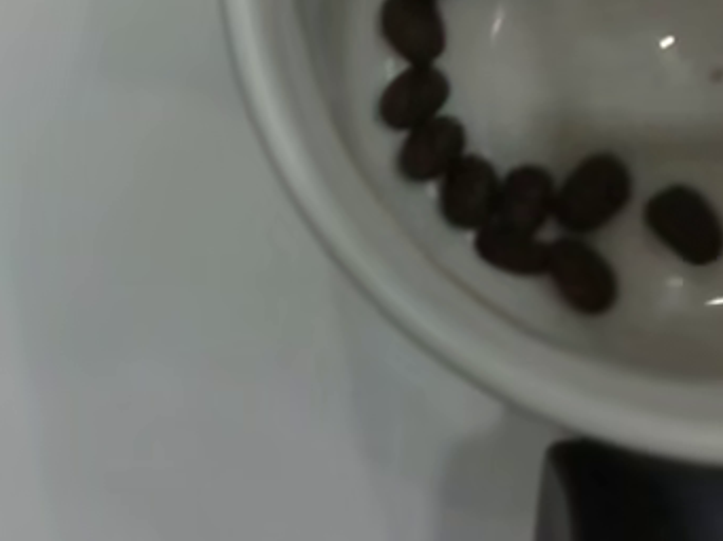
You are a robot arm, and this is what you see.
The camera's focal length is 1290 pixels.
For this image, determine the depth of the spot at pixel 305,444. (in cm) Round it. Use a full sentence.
The spot at pixel 305,444 lies at roughly 20 cm from the camera.
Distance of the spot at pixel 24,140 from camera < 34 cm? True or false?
true
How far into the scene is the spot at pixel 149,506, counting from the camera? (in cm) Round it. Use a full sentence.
The camera sees the spot at pixel 149,506 at a depth of 21 cm.
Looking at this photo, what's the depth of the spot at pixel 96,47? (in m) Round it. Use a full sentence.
Measured from the camera, the spot at pixel 96,47 is 0.21 m away.
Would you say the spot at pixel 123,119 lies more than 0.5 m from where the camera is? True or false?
false
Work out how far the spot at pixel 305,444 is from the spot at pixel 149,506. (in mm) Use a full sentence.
The estimated distance from the spot at pixel 149,506 to the spot at pixel 305,444 is 29 mm.
